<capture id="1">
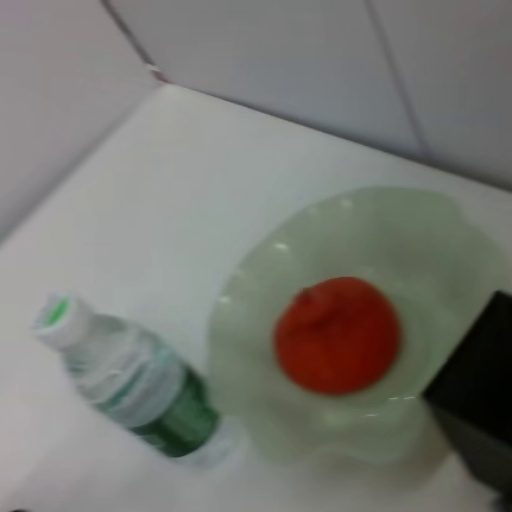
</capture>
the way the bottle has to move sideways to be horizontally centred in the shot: right.
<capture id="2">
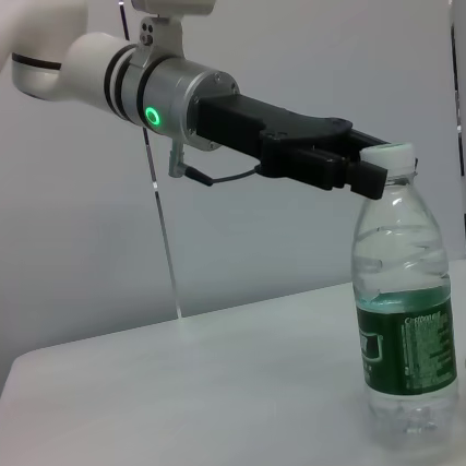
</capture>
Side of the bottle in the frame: right.
